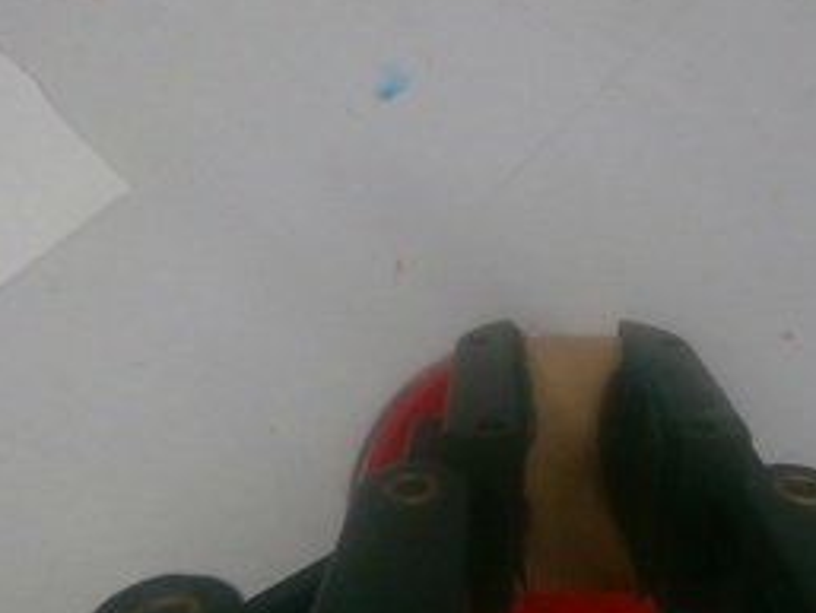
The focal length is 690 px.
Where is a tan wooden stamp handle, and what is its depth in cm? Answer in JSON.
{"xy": [569, 443], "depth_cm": 9.8}
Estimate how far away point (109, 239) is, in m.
0.171
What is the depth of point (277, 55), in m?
0.199
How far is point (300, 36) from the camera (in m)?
0.202
